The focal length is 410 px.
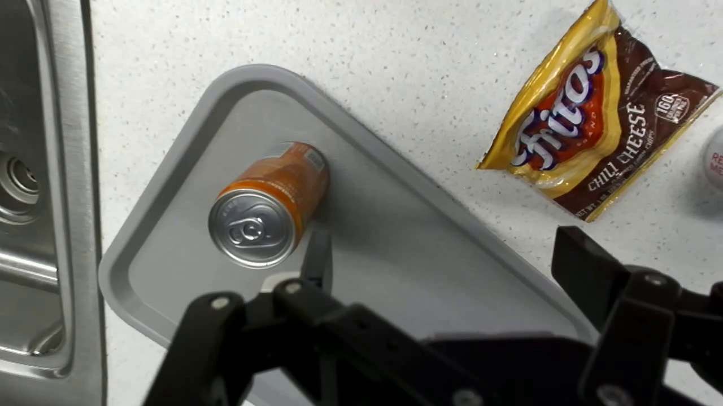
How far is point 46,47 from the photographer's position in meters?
0.312

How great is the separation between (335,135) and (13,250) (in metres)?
0.336

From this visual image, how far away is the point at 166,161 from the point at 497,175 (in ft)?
0.847

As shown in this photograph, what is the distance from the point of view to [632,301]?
0.330 feet

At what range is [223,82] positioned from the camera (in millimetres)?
298

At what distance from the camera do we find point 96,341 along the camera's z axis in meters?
0.423

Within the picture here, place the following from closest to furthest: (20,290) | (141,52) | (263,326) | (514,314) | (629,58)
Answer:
(263,326), (629,58), (141,52), (514,314), (20,290)

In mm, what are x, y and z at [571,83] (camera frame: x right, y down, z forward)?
(129, -75, 258)

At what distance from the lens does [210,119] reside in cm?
31.2

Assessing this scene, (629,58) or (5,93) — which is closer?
(629,58)

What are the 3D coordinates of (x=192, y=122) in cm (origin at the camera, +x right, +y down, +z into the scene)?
(-13.0, -6.1, 31.2)

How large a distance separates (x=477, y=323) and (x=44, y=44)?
0.412m

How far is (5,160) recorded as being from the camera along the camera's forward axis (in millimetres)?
357

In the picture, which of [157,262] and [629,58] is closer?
[629,58]

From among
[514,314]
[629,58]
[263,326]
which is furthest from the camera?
[514,314]

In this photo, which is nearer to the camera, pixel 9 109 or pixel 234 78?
pixel 234 78

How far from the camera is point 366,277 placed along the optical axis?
36.0cm

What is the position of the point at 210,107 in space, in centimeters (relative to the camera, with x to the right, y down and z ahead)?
(-11.3, -7.1, 30.6)

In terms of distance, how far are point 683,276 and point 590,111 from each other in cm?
17.2

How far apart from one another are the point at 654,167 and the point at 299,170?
25.5 cm

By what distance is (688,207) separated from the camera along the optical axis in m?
0.309

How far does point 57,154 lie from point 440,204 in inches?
12.51

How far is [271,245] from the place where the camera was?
0.782 ft
